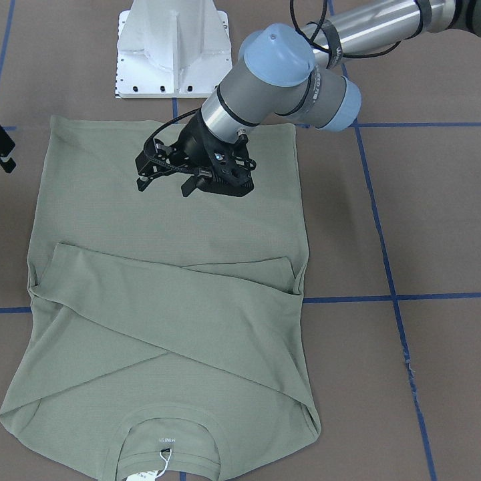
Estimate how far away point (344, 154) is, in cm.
99.1
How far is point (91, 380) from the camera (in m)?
0.769
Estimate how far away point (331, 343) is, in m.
0.816
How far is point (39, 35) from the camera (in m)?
1.089
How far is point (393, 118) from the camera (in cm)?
103.5
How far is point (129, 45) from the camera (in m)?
1.051
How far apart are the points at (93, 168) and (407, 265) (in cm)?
64.9
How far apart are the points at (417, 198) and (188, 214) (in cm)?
47.6
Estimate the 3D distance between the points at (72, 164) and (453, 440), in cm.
85.8
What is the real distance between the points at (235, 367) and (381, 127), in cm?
62.2
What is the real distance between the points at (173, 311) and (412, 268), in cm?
46.4
